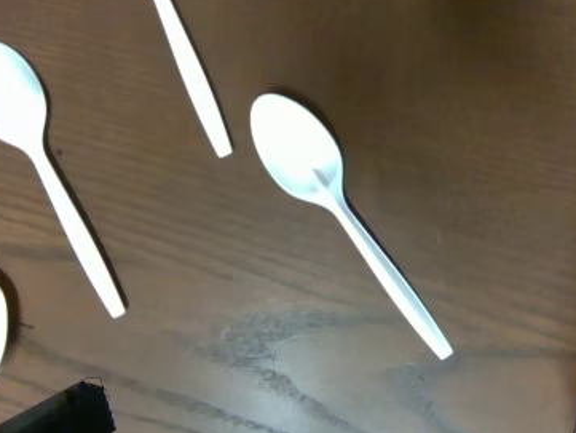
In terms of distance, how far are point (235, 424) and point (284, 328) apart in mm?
60

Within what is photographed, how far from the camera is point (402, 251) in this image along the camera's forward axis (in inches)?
10.77

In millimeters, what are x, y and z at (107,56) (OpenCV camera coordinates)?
(-98, -87, 296)

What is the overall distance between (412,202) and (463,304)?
0.201 feet

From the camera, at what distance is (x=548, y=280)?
0.861 feet

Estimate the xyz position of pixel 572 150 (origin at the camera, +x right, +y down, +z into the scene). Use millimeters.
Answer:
(150, -35, 261)

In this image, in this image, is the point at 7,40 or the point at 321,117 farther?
the point at 7,40

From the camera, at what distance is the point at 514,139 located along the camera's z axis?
26.5cm

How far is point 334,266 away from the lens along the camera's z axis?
0.915ft

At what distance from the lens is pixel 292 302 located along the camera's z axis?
0.926 ft

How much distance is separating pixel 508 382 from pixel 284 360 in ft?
0.398

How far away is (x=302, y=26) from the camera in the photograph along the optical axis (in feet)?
0.922

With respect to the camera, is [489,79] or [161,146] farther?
[161,146]

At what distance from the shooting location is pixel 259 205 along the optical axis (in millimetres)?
284

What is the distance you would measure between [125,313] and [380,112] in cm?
17.8

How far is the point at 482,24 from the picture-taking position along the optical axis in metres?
0.267

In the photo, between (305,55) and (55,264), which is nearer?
(305,55)

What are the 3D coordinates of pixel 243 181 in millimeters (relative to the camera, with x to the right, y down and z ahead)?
(-23, -19, 286)

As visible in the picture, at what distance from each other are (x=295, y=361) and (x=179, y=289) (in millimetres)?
75

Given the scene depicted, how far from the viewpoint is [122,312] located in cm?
29.5
